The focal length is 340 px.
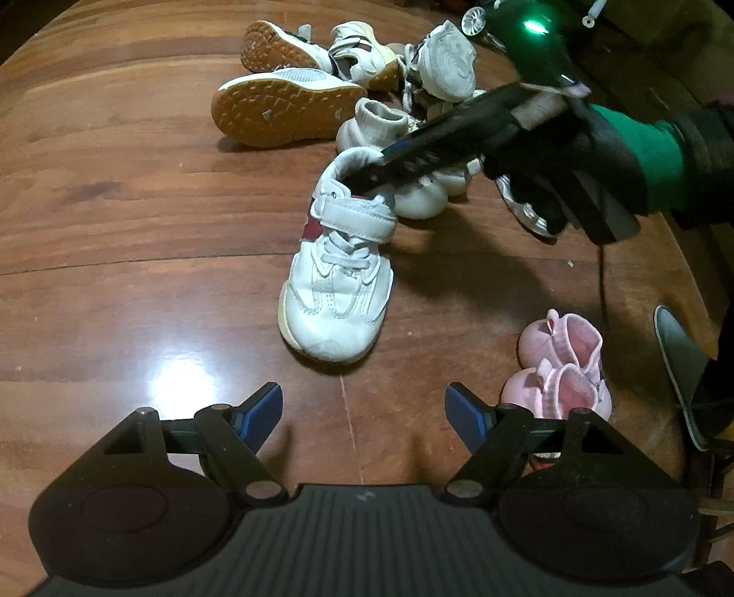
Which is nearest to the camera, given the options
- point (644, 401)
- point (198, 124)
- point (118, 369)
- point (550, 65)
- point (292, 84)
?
point (550, 65)

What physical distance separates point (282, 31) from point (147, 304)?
36.6 centimetres

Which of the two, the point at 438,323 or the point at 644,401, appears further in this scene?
the point at 644,401

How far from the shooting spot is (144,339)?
0.658 ft

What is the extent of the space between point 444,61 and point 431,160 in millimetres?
244

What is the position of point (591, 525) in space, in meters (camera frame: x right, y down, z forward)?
(0.041, 0.039, 0.042)

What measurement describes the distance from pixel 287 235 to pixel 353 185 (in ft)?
0.246

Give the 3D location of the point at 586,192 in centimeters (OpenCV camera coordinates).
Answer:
(12.9, -6.6, 16.1)

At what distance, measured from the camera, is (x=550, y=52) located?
11.6cm

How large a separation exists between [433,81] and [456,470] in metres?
0.385

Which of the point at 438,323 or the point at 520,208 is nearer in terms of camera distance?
the point at 438,323

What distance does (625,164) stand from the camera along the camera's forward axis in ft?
0.458

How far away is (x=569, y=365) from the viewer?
0.227 meters

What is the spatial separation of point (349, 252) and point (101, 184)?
0.248m

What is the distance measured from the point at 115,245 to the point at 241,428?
21.9cm

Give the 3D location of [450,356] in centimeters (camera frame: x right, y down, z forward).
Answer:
(7.0, 4.1, 27.2)

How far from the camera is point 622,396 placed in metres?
0.330

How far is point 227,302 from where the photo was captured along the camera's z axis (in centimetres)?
23.3

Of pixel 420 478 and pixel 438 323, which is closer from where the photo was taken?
pixel 420 478

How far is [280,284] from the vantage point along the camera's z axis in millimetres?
252

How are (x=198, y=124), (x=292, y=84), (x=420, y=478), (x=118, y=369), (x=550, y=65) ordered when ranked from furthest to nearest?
(x=198, y=124), (x=292, y=84), (x=420, y=478), (x=118, y=369), (x=550, y=65)

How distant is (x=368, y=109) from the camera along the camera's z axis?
30.0 cm

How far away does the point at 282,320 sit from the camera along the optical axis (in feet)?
0.721
